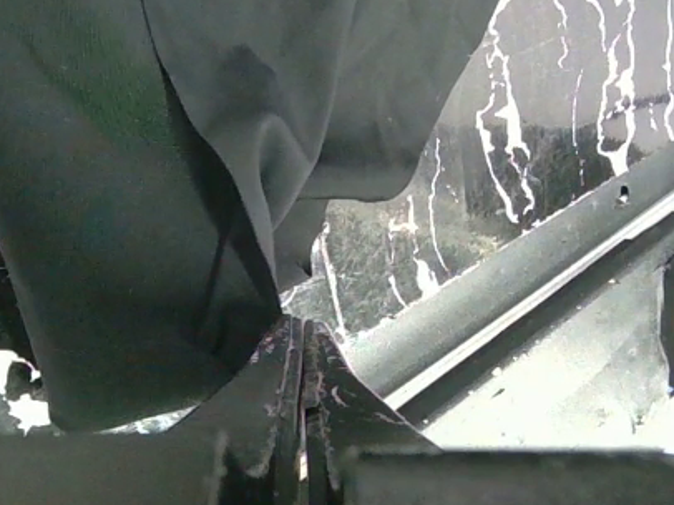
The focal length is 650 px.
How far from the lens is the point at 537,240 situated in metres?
0.258

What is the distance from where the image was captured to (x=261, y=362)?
0.372 ft

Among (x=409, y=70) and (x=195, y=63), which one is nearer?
(x=195, y=63)

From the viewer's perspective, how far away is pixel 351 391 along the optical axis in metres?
0.101

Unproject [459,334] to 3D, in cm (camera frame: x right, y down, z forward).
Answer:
(4.5, 3.0, 24.0)

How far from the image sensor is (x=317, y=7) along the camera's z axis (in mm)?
143

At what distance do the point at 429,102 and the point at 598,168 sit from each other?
3.77 inches

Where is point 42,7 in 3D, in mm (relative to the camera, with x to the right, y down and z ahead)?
(-54, -44, 115)

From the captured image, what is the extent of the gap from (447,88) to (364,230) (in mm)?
47

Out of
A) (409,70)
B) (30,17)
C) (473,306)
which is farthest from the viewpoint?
(473,306)

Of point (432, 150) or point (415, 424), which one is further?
point (415, 424)

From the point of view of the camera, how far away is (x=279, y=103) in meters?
0.144

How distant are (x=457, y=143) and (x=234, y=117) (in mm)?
80

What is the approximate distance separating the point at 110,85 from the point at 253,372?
64 millimetres

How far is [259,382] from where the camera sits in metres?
0.103

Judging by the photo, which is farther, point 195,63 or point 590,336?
point 590,336

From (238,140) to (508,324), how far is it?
0.150 metres

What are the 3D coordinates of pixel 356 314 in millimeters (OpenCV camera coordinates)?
(5, 18, 185)

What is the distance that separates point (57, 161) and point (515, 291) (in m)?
0.185

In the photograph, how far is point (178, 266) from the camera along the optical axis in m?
0.141

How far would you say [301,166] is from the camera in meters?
0.149

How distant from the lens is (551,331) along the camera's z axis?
24.7 centimetres

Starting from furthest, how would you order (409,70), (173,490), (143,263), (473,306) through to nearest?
(473,306)
(409,70)
(143,263)
(173,490)
